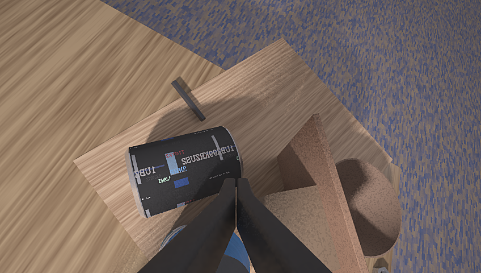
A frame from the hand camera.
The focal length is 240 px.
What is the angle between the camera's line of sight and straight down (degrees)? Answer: about 27°
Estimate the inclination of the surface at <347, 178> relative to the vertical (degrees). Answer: about 35°
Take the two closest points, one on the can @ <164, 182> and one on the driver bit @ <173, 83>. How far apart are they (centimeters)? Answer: about 3.3 cm
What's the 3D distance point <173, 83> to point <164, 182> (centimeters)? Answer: about 15.9 cm
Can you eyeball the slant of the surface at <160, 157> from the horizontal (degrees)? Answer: about 17°
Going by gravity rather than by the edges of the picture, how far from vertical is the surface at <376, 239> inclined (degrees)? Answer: about 26°
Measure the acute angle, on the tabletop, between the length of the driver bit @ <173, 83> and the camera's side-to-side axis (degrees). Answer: about 49°
